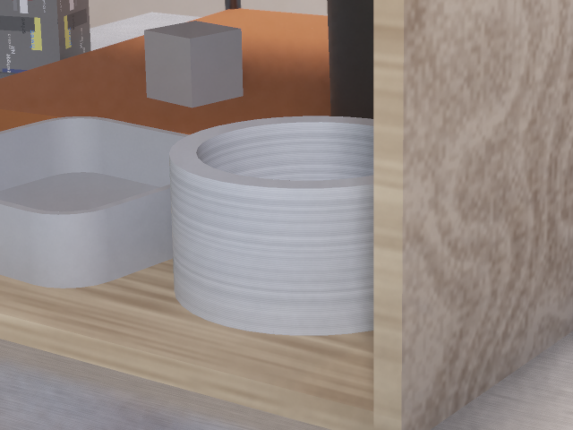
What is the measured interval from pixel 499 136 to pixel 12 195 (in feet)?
0.829

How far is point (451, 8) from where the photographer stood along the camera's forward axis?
1.439 feet

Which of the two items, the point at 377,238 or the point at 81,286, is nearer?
the point at 377,238

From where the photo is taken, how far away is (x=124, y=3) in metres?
4.454

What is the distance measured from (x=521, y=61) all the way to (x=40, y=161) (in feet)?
0.870

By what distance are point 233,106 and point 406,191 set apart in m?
0.369

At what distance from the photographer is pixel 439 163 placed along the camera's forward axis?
0.447 m

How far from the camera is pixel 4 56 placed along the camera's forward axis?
3.081 feet

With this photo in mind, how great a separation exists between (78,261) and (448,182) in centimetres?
15.8

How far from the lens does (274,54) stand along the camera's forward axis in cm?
91.5

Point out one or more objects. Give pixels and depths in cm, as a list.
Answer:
- tray (81, 181): 67.7 cm

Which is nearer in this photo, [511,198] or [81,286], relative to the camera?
[511,198]

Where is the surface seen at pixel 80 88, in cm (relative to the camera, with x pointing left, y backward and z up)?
(10.6, -83.9, 6.5)

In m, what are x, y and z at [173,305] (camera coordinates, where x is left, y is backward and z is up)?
(0.038, -0.542, -0.030)

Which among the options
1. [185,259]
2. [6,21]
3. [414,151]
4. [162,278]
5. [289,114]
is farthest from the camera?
[6,21]

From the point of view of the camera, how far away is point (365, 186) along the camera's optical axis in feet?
1.649

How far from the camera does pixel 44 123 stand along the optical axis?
677 mm

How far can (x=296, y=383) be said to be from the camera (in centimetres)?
47.7
